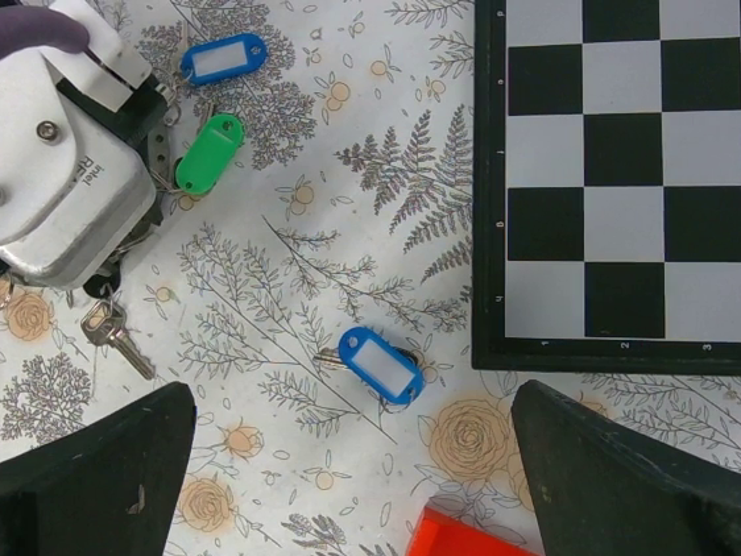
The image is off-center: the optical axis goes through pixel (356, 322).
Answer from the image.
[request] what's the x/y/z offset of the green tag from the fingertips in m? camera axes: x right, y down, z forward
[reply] (-0.081, -0.105, 0.160)
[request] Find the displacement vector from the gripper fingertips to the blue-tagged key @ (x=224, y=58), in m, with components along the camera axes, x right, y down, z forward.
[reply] (-0.072, -0.164, 0.164)
